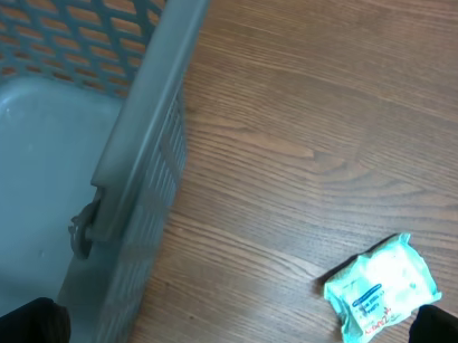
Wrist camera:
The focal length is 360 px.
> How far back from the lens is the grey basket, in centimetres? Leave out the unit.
38.5
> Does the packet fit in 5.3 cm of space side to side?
Nope
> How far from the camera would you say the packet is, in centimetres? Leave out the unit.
36.7
